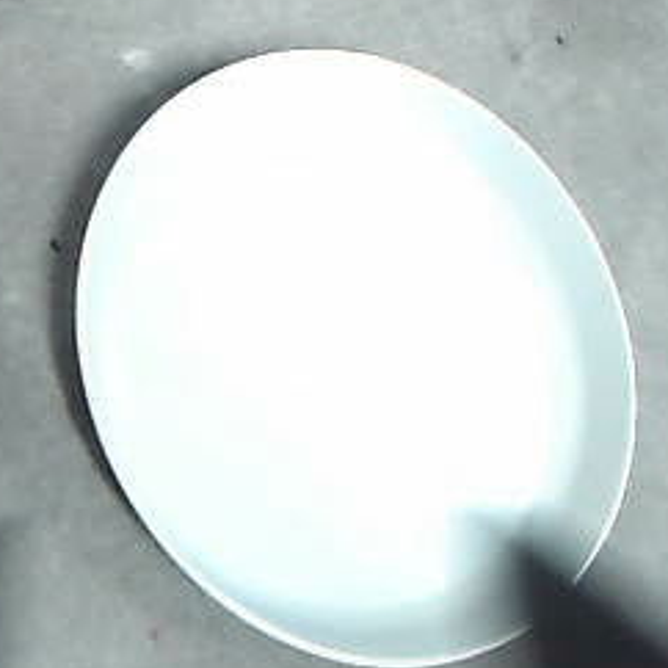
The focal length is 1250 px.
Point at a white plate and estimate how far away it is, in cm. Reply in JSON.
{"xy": [349, 357], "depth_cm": 38.4}
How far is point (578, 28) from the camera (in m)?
0.476
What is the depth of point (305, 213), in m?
0.394
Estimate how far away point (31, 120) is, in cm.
37.2
